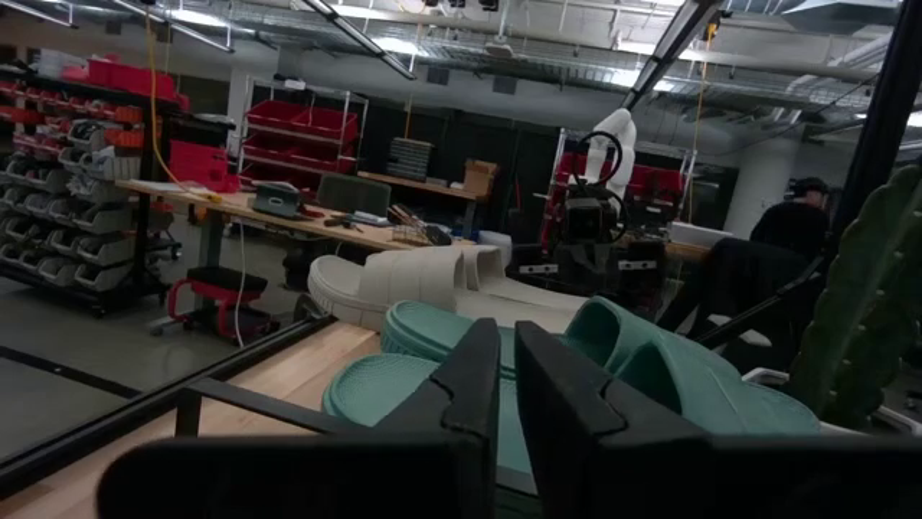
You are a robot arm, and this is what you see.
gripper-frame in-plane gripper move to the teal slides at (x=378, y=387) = 4.9 cm to the left, then 6.9 cm down.
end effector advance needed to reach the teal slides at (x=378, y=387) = 8.2 cm.
